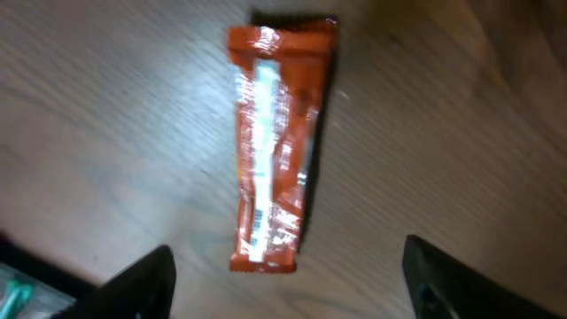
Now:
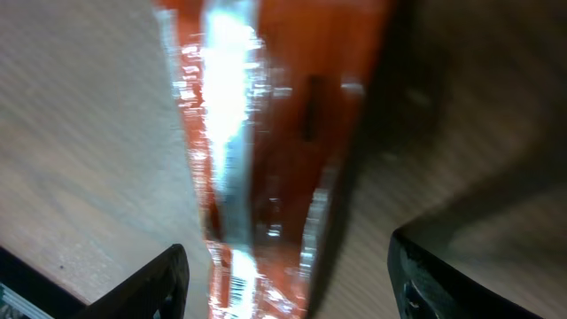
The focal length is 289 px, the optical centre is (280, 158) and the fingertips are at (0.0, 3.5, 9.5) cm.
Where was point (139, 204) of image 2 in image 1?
[180, 177]
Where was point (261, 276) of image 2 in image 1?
[274, 205]
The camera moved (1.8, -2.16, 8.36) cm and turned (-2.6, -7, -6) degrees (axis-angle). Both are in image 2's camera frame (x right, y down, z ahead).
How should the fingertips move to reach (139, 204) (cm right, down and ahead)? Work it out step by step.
In image 1: (180, 177)
Lens distortion: small
Corrected for the turn = (180, 177) rotated by (2.6, 7, 6) degrees = (217, 155)
Shift in x = 217 - 139 = 78 px
Pixels from centre = 217 - 280 = -63 px
Depth = (focal length · move right - pixels from centre · move ahead) / shift = (289 · 1.8 - (-63) · 8.36) / 78 = (520.2 - (-526.68)) / 78 = 1046.88 / 78 = 13.4 cm
Right of the camera = (x - centre x) · depth / focal length = (139 - 280) · 13.4 / 289 = -6.5 cm
Down from the camera = (y - centre y) · depth / focal length = (204 - 158) · 13.4 / 289 = 2.1 cm
From the fingertips = (right, down, depth) - fingertips = (-6.5, 2.1, 13.4) - (0.0, 3.5, 9.5) = (-6.5, -1.4, 3.9) cm
If I closed now, would that point be between the fingertips? no
